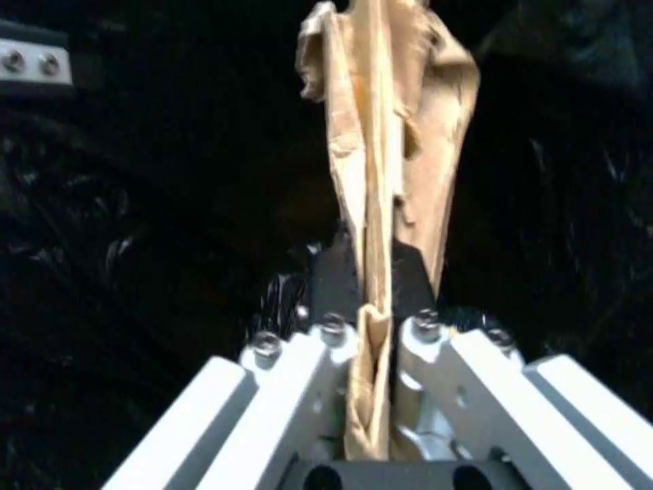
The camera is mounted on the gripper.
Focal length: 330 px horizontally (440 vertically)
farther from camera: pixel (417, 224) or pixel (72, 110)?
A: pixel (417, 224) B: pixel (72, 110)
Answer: B
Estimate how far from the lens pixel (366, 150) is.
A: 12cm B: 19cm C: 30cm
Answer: A
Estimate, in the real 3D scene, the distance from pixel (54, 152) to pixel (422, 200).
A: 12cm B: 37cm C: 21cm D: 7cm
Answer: C
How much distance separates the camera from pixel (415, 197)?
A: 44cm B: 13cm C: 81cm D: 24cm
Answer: B
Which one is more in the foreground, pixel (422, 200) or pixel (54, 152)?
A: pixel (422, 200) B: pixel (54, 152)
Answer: A
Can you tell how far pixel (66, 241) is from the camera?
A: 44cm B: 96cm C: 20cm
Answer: C
